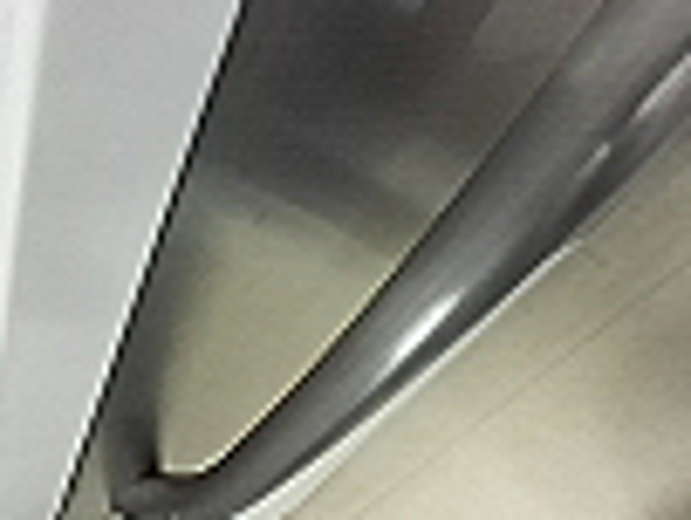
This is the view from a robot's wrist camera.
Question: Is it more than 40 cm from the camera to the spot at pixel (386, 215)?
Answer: no

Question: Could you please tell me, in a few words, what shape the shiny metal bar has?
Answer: Long and rounded, bent at one end

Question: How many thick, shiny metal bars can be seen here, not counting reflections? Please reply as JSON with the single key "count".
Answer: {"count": 1}

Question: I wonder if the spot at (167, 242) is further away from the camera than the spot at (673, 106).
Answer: yes

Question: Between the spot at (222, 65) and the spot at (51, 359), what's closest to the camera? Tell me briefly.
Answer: The spot at (222, 65) is the nearer one.

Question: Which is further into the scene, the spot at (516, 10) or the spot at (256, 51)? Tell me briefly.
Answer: That would be the spot at (516, 10).

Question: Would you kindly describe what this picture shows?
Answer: It is a blurry close-up of a shiny grey metal bar, which looks like a handle, in front of a reflective metallic surface, with a pale panel on the left and a beige surface at the lower right.

